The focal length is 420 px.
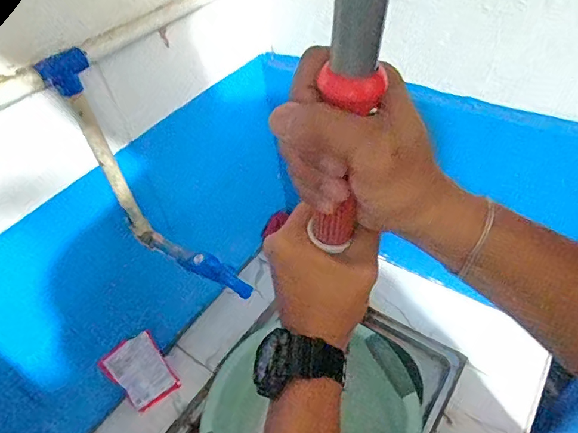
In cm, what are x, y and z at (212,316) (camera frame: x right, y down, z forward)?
(-15.6, 20.3, 86.0)

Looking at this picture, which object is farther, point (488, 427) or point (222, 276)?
point (488, 427)

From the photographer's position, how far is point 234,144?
0.81m

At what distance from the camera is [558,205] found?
610mm

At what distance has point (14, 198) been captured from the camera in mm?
511

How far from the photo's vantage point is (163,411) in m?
0.74

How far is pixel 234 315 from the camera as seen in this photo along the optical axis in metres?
0.84

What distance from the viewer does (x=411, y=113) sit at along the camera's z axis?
24.2 cm

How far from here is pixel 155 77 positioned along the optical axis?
0.60m

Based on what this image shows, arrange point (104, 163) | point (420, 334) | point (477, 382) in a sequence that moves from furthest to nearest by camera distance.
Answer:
1. point (420, 334)
2. point (477, 382)
3. point (104, 163)

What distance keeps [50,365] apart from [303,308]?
0.49 m

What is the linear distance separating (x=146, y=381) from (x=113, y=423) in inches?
3.30

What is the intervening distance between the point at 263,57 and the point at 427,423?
67.5 cm

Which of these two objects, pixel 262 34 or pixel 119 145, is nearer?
pixel 119 145

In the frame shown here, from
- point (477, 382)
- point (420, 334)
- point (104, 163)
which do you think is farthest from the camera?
point (420, 334)

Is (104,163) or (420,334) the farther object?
(420,334)

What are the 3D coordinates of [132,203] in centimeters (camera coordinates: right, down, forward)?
(-22.1, -1.8, 59.9)

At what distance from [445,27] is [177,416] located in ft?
2.44

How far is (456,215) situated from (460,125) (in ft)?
1.35

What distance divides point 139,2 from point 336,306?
1.535ft

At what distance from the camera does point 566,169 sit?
0.57 meters

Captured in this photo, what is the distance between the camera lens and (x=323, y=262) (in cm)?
30.7

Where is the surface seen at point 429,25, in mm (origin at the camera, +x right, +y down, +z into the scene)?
(191, -259, 576)
